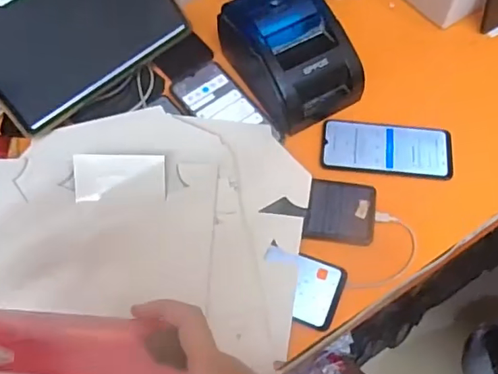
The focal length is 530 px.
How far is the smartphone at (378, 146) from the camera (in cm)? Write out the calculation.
Opposite edges: (321, 144), (451, 157)
Actual span parallel to the image plane ≈ 17.0 cm
Span in the image = √((451 − 321)² + (157 − 144)²) = 131 px
Distance = focal length × actual span ÷ span in the image = 530 × 17.0 ÷ 131 = 68.8 cm
